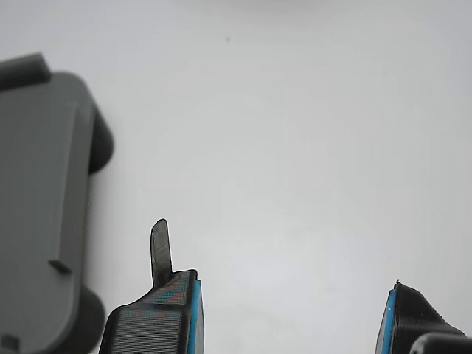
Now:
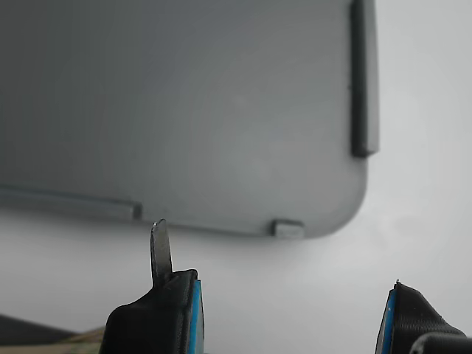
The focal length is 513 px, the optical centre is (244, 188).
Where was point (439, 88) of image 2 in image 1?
[207, 191]
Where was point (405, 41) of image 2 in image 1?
[170, 153]
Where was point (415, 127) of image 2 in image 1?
[179, 237]
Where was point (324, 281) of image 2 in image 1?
out of view
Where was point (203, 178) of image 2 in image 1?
out of view
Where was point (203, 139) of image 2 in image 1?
out of view
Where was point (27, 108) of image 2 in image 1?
out of view
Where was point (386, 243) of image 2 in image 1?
out of view
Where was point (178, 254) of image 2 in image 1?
out of view
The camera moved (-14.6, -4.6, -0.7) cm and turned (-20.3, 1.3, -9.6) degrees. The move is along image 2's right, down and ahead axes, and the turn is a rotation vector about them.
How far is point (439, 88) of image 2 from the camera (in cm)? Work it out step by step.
In image 1: (207, 191)
Lens distortion: too large to triangulate
Depth by eye ~ 30.0 cm
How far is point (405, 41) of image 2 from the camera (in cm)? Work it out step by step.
In image 1: (170, 153)
Lens distortion: too large to triangulate
Depth by eye ~ 30.3 cm
